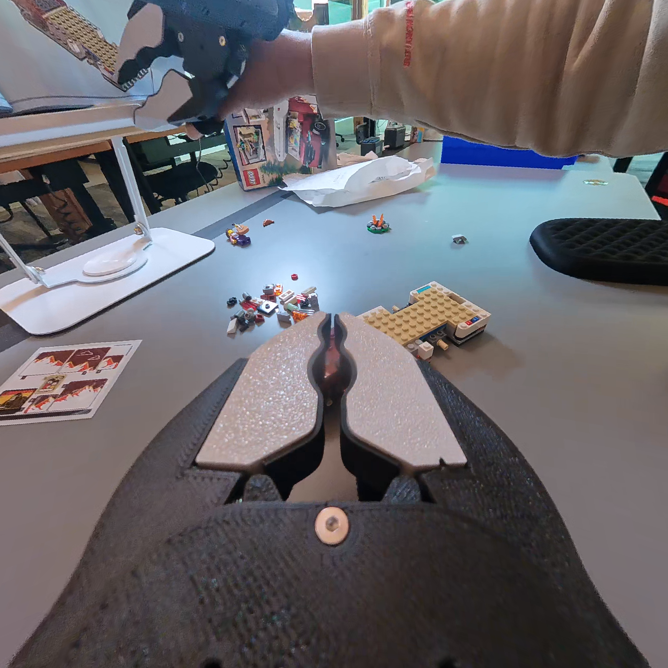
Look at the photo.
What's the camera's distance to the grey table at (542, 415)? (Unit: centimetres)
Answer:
Approximately 18.7 centimetres.
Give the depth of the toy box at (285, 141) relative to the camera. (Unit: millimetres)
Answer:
It's about 572 millimetres away.
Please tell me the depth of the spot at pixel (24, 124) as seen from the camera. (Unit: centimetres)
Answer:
The spot at pixel (24, 124) sits about 22.6 centimetres away.
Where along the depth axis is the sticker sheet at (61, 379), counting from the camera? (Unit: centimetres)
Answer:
Estimated at 23.6 centimetres.
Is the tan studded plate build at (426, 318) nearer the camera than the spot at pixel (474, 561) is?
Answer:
no
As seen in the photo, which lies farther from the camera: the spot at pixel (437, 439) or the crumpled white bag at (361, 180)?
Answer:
That's the crumpled white bag at (361, 180).
